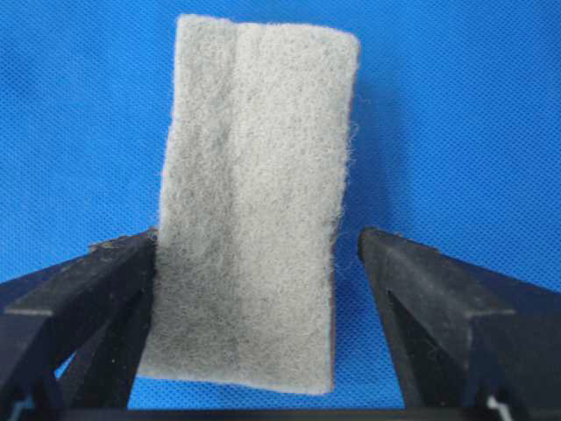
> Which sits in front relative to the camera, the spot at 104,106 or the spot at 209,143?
spot at 209,143
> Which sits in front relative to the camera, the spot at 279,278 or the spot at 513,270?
spot at 279,278
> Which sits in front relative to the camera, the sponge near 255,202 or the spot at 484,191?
sponge near 255,202
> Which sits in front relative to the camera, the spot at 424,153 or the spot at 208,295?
spot at 208,295
